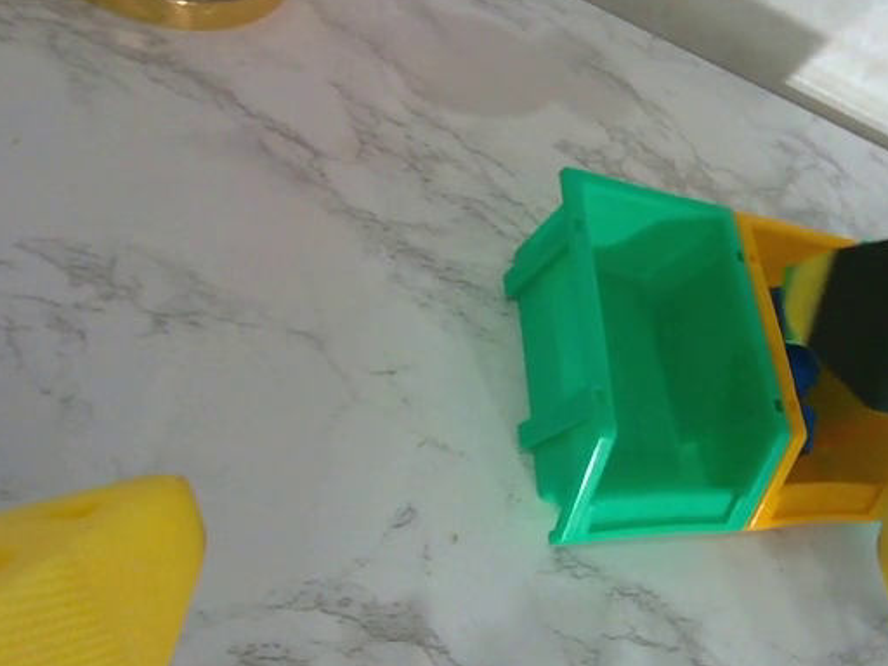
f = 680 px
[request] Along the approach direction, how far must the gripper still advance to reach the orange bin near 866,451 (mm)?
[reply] 266 millimetres
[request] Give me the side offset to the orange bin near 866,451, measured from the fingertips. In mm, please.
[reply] right: 208 millimetres
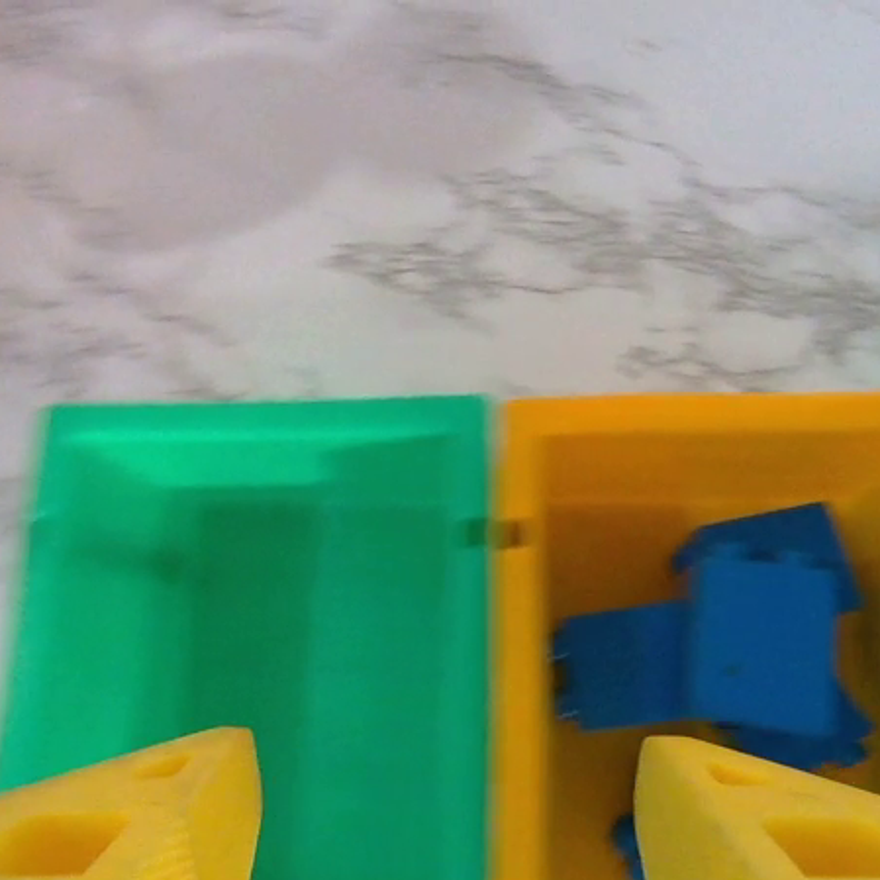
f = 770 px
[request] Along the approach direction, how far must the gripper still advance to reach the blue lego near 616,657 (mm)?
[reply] 104 millimetres
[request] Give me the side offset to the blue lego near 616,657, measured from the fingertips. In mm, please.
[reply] right: 46 millimetres
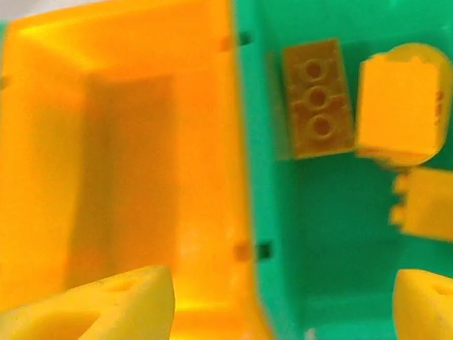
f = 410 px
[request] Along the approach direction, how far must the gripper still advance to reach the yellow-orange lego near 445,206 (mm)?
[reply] 89 millimetres
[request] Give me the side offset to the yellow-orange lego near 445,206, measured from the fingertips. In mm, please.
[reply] right: 75 millimetres
